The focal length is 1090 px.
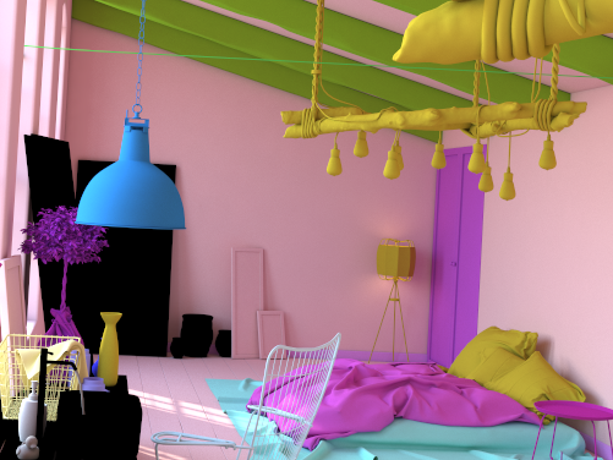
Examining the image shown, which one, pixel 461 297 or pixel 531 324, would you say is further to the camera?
pixel 461 297

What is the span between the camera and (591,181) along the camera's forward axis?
9191 mm

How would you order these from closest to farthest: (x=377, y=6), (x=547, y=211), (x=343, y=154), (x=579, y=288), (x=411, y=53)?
(x=411, y=53) < (x=377, y=6) < (x=579, y=288) < (x=547, y=211) < (x=343, y=154)

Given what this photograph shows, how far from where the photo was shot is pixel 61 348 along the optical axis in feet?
15.8

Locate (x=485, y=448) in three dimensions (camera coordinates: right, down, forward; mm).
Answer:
(1373, 1688, 8685)

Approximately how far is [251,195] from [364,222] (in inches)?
55.2

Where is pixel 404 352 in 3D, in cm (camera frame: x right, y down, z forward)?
(116, 147, 1330)

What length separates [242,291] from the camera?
1272 cm

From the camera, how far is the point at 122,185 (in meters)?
4.86

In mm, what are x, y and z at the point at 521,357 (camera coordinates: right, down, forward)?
(1882, 1118, 9845)

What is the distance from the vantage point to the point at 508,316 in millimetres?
10856

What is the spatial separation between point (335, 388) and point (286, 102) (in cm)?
504

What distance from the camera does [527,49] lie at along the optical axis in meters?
1.60

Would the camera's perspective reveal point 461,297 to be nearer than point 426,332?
Yes

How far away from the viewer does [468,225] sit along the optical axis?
39.9 ft

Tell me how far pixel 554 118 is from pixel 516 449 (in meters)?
3.34

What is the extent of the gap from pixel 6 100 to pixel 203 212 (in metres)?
7.42

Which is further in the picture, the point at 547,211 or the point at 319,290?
the point at 319,290

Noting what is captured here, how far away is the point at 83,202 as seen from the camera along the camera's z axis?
494 cm

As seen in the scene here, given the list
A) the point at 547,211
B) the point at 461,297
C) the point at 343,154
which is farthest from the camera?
the point at 343,154

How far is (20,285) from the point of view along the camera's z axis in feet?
18.6

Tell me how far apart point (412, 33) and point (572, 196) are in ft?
26.7

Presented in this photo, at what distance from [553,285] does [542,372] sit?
98 cm
